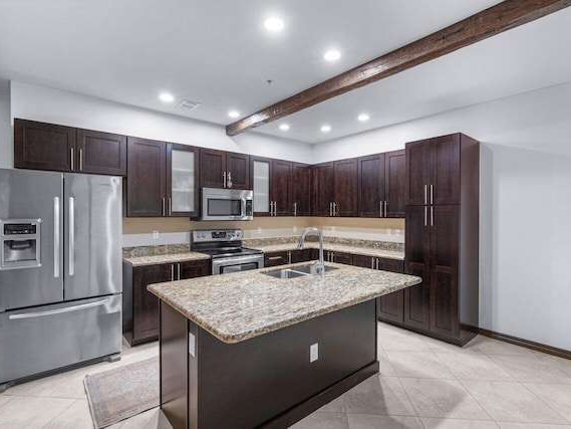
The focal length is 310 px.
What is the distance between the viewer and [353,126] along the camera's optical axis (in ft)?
15.7

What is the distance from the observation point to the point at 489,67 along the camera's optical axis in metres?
2.81

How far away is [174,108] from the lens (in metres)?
4.00

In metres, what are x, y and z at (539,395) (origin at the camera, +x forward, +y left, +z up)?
(2.50, -2.07, -1.47)

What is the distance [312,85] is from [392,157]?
1.78 metres

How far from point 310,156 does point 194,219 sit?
2.66m

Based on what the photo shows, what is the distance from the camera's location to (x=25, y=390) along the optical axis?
2.66m

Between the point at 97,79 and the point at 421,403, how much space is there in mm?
4133

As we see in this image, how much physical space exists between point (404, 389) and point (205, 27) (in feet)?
10.7

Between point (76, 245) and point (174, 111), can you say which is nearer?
point (76, 245)

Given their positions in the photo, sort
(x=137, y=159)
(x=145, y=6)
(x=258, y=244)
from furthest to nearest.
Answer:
(x=258, y=244), (x=137, y=159), (x=145, y=6)

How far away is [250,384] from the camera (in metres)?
2.00

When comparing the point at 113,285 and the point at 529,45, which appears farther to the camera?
the point at 113,285

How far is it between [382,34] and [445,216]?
2.12m

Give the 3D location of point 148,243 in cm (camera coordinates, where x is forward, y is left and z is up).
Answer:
(422, 183, -39)

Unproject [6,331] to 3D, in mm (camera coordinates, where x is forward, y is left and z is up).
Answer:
(2687, 2343, -979)

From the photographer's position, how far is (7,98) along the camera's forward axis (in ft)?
11.4

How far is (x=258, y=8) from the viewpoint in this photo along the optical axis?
2050mm

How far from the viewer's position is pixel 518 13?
6.14 feet

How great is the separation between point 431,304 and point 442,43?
276 centimetres

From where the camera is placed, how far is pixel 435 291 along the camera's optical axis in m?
3.60

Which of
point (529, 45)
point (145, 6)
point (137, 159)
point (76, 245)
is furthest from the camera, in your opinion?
point (137, 159)

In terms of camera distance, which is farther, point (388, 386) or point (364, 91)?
point (364, 91)
